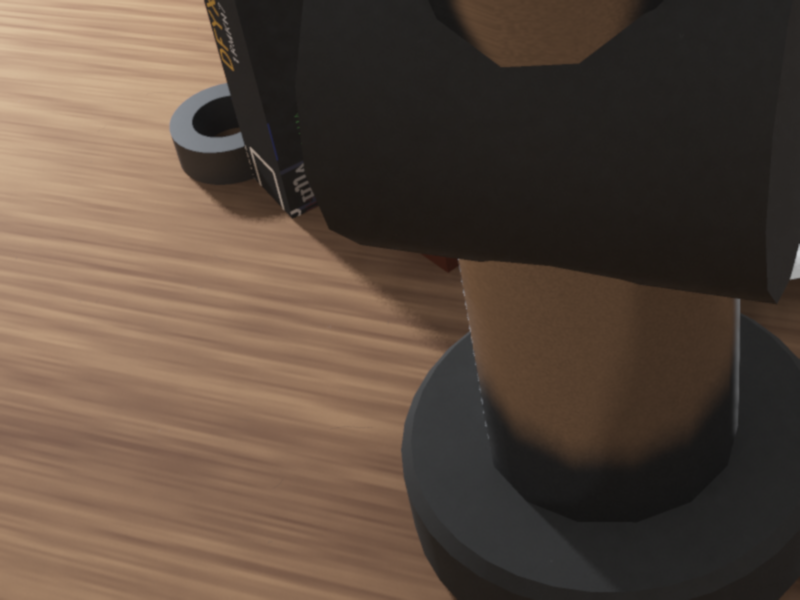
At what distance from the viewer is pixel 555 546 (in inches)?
18.09

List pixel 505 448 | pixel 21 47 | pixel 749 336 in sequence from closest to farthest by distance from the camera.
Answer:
1. pixel 505 448
2. pixel 749 336
3. pixel 21 47

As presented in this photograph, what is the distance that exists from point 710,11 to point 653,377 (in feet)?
0.410

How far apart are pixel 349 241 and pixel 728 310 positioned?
0.789 ft

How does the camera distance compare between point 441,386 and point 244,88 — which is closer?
point 441,386

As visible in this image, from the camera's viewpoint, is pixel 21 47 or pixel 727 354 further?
pixel 21 47

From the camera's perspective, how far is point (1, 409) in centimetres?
59.1

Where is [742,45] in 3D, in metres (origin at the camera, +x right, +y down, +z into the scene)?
(0.076, -0.056, 0.326)

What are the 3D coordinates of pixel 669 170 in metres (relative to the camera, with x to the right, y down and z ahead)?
(0.062, -0.030, 0.339)

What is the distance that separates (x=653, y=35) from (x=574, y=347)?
106mm

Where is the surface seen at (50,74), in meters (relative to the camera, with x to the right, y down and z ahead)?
(-0.181, -0.117, 0.763)

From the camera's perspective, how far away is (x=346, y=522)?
52.3 centimetres

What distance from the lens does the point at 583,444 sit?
438 mm

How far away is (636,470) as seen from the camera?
0.444 m

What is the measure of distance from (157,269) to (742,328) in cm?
25.8

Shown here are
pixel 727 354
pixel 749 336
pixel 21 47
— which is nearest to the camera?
pixel 727 354

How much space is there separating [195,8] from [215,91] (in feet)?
0.366

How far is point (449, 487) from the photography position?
19.00 inches

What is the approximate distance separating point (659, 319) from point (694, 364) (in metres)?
0.027

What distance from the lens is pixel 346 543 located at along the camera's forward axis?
1.695 feet

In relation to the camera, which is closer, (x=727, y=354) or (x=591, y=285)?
(x=591, y=285)

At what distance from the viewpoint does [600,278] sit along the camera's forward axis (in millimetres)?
390

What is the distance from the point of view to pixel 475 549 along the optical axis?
0.463 m
